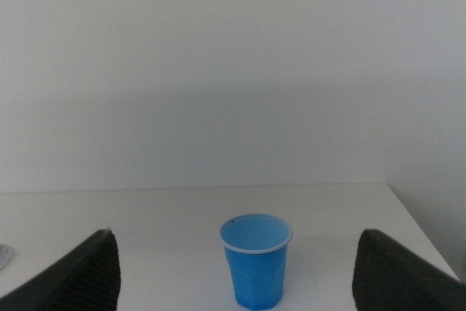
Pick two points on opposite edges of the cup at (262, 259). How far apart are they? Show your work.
Real size ≈ 5.6 cm
Edge pixels: (229, 268), (286, 254)
Size in the image = √((286 - 229)² + (268 - 254)²) = 59 px
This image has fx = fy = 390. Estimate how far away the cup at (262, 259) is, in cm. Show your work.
Distance = focal length × real size / size in the image = 390 × 5.6 / 59 = 37.0 cm
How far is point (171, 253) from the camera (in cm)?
49.3
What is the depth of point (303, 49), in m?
0.579
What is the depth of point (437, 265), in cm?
43.2
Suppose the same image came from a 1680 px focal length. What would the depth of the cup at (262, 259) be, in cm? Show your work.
Distance = focal length × real size / size in the image = 1680 × 5.6 / 59 = 159.5 cm
